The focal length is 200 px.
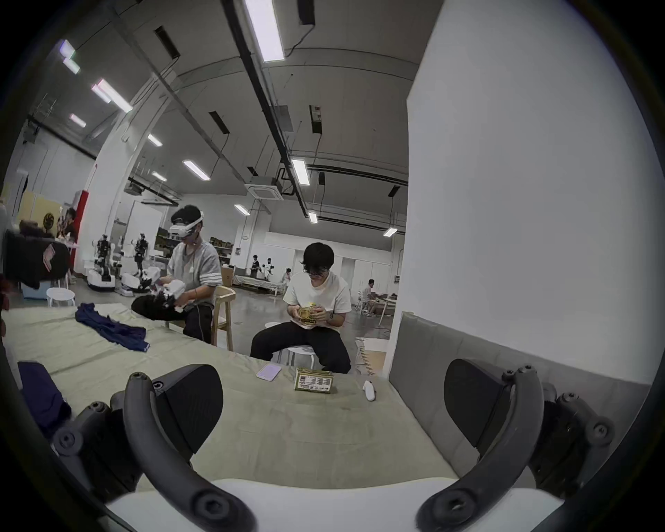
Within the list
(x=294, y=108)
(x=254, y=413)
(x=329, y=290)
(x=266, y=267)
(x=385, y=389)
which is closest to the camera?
(x=254, y=413)

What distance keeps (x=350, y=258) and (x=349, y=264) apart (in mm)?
318

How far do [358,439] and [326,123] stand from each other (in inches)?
250.26

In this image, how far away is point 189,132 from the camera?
475.6 cm

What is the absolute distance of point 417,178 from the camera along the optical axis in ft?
4.29

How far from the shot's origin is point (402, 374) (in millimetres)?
778

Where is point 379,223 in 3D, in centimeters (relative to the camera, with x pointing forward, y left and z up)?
(995.3, -244.6, 224.6)

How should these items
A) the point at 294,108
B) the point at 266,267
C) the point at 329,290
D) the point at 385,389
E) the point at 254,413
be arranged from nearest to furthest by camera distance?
the point at 254,413
the point at 385,389
the point at 329,290
the point at 294,108
the point at 266,267

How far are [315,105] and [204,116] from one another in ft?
12.19

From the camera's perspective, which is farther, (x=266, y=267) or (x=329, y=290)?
(x=266, y=267)

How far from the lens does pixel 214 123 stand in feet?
15.13

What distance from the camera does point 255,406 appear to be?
530 mm

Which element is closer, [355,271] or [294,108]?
[294,108]

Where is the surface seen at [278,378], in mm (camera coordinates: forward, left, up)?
(773, 240, -503)

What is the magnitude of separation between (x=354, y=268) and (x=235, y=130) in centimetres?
765.7

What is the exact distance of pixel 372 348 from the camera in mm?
2872

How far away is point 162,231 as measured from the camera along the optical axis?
8616mm

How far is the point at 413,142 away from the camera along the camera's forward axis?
4.653ft

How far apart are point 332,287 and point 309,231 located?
8413mm

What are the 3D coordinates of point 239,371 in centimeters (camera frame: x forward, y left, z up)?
(74.0, 41.5, -46.7)

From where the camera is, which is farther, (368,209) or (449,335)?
(368,209)

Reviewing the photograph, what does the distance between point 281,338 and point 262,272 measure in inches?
337.55

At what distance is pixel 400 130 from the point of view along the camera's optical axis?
14.689 ft
